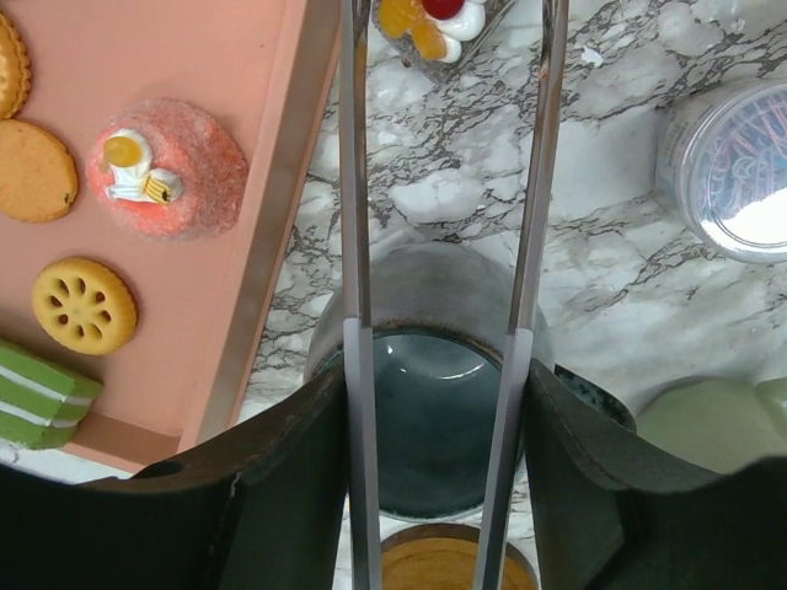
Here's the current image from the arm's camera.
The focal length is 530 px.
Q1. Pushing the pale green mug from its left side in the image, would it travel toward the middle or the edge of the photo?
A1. the edge

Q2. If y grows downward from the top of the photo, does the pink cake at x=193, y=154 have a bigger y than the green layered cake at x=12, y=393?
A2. no

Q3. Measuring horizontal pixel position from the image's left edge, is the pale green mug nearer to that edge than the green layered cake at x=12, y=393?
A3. no

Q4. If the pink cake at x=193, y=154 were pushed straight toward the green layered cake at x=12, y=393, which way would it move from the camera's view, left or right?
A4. left

